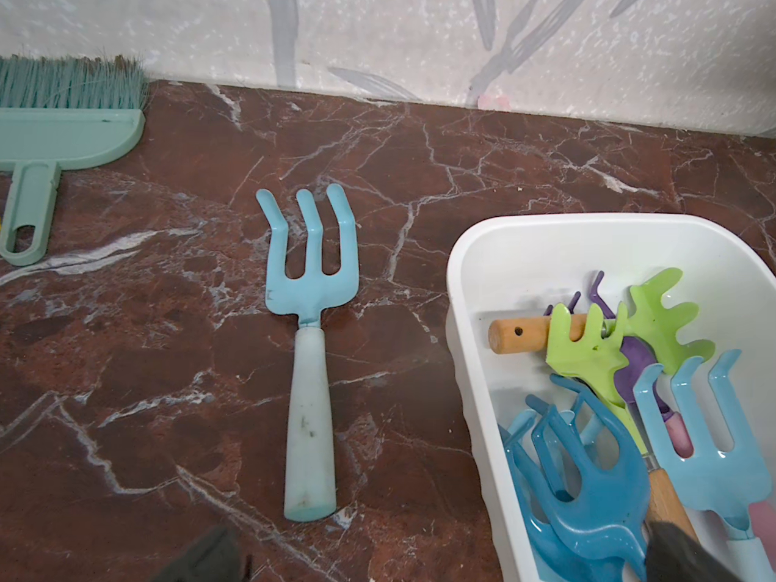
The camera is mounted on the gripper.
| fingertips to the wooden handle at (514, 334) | 18.8cm. |
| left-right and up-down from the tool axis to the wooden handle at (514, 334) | 4.9cm right, 4.7cm down. |
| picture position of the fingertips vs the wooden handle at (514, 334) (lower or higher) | Lower. |
